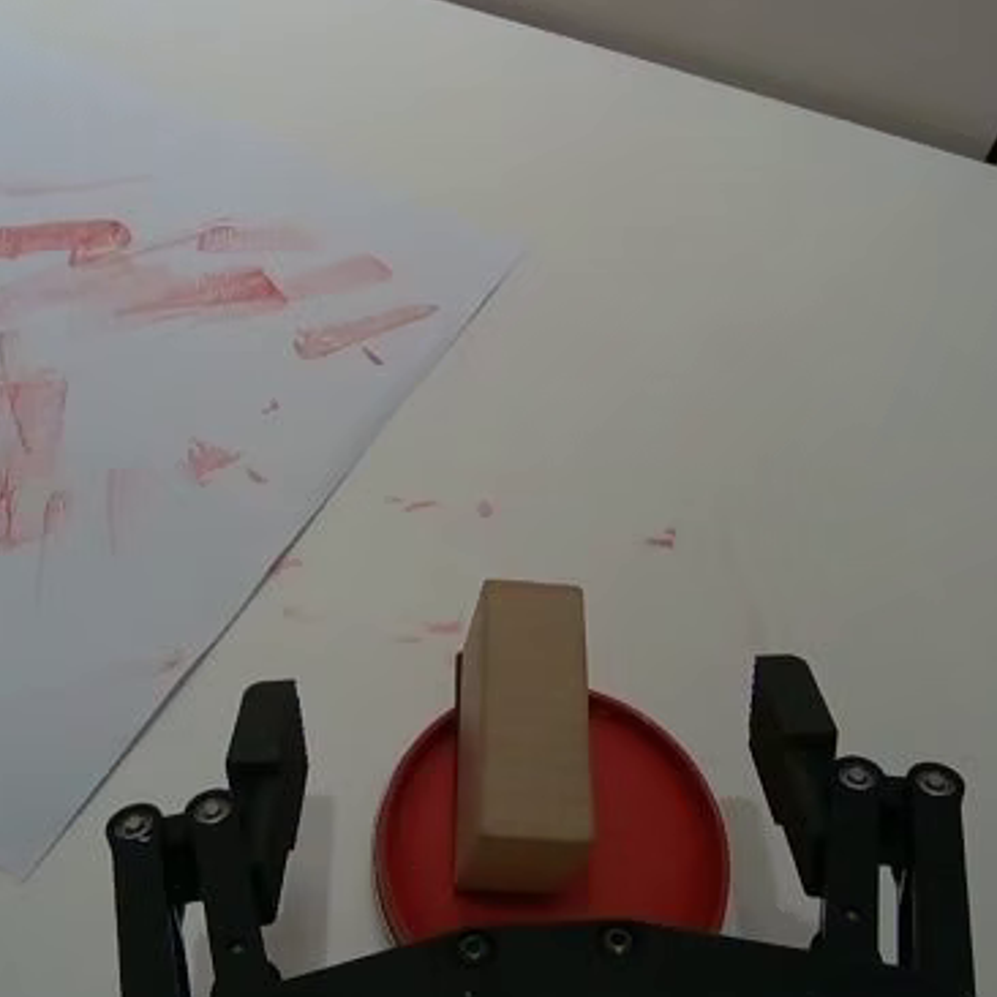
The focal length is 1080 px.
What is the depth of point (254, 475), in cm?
25.9
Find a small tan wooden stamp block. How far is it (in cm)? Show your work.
Position in the image: (524, 731)
Endpoints: (524, 581), (524, 894)
Apparent size = 894 - 581 = 313 px
Actual size ≈ 5.3 cm
Depth = focal length * actual size / apparent size = 1080 * 5.3 / 313 = 18.3 cm
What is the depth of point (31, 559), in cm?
23.5
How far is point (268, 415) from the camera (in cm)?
27.2
